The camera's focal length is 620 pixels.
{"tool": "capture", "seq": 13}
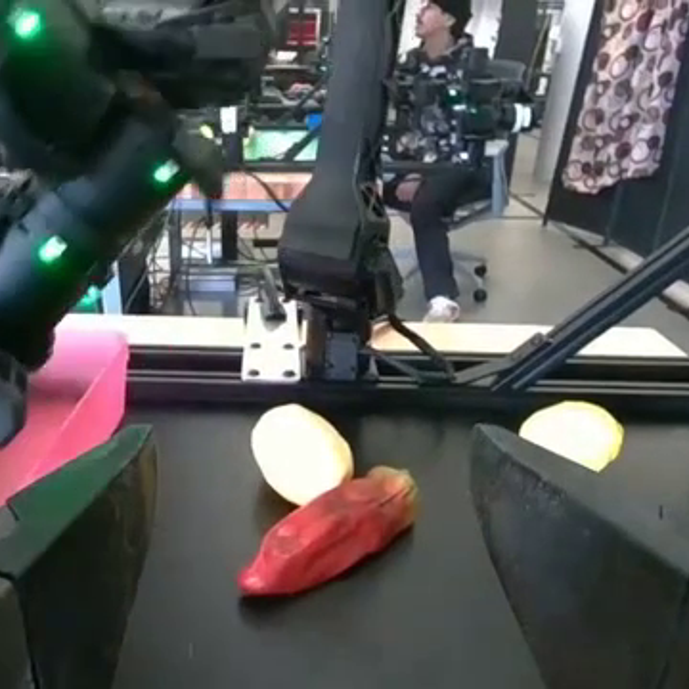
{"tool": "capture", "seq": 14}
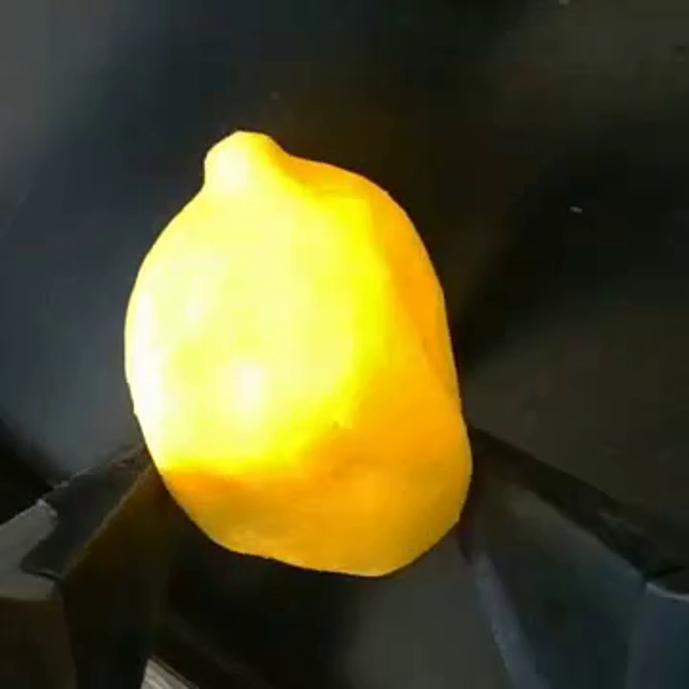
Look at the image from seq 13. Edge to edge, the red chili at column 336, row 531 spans 43 millimetres.
